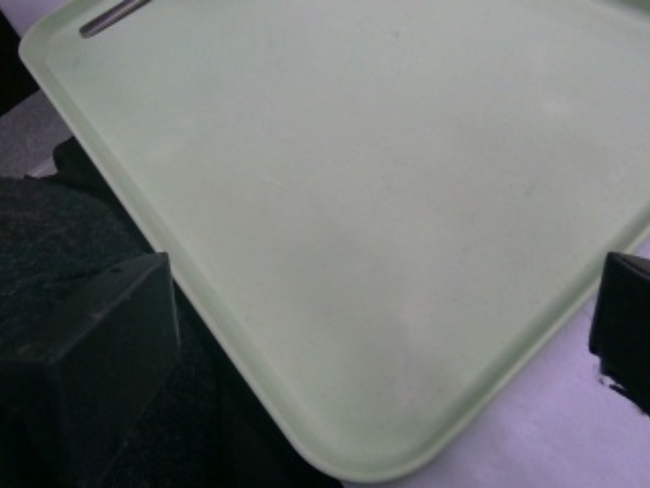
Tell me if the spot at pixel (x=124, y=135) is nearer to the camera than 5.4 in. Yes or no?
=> no
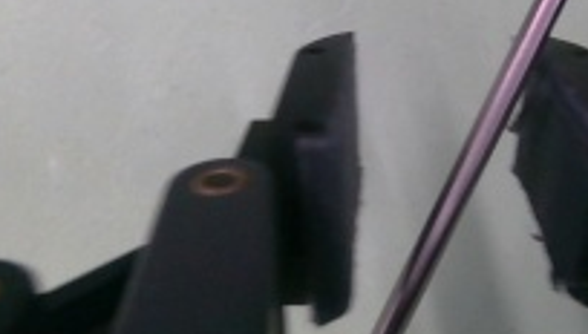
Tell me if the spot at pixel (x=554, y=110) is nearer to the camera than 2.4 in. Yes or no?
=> no
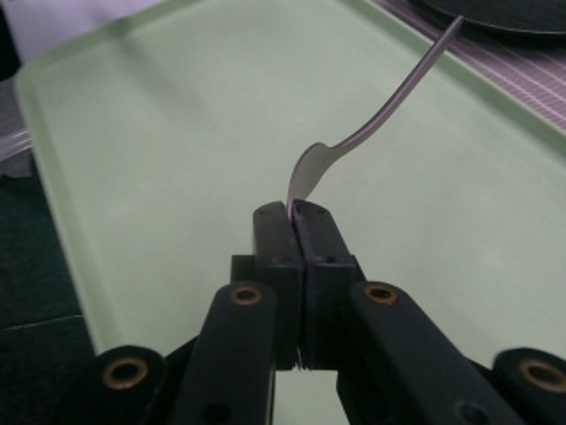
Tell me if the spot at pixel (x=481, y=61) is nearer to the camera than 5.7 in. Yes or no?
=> no
